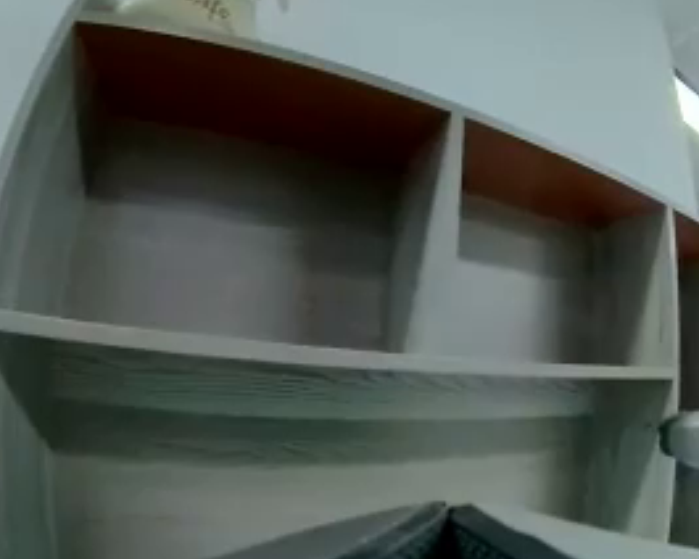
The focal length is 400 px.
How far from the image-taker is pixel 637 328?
40.3 cm

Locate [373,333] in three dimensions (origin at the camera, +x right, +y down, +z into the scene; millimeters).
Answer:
(23, 54, 399)

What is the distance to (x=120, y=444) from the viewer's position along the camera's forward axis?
0.323m

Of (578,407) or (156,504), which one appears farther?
(578,407)

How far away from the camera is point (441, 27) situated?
503mm

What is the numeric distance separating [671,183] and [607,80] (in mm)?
239

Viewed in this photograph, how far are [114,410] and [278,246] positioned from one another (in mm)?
207

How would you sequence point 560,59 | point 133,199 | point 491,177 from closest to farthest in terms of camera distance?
point 133,199, point 491,177, point 560,59

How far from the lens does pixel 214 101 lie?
0.345 meters

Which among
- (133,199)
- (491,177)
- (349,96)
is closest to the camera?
(349,96)

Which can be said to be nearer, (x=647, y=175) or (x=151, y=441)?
(x=151, y=441)

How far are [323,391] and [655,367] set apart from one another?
13.79 inches

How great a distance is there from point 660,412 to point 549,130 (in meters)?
0.424

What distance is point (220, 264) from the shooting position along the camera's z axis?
377 mm

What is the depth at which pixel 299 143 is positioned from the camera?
400 mm

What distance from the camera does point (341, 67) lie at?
0.297m

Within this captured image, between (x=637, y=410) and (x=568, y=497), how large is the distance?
0.153m

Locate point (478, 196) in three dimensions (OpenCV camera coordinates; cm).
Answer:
(15.4, -10.4, 46.4)

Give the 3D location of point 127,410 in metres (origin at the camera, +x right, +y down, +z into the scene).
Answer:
(-0.196, 0.108, 0.328)

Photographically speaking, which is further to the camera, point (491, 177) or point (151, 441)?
point (491, 177)

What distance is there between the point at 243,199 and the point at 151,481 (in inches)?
10.65

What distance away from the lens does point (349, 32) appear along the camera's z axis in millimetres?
460

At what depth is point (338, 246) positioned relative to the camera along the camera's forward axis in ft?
1.334
